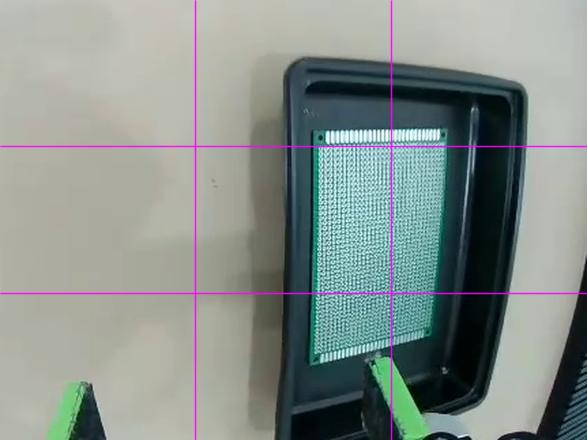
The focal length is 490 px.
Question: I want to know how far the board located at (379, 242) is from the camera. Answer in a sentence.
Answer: The board located at (379, 242) appears at a camera distance of 24.4 centimetres.

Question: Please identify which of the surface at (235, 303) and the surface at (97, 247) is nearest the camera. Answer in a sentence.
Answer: Of the surface at (235, 303) and the surface at (97, 247), the shallower in depth is the surface at (97, 247).

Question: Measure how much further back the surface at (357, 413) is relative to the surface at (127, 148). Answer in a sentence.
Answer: The surface at (357, 413) is farther from the camera than the surface at (127, 148) by 6.6 centimetres.

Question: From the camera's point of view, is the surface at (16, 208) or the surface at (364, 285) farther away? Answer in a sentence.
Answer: Comparing the surface at (16, 208) and the surface at (364, 285), the more distant object is the surface at (364, 285).

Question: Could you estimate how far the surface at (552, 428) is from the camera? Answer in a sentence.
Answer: By my estimate, the surface at (552, 428) is 36.1 centimetres from the camera.

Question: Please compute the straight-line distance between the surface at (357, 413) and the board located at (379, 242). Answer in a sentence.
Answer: As the crow flies, the surface at (357, 413) to the board located at (379, 242) is 9.3 centimetres.

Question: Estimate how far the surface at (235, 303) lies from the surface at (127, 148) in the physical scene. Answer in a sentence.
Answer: The actual distance between the surface at (127, 148) and the surface at (235, 303) is close to 8.4 centimetres.

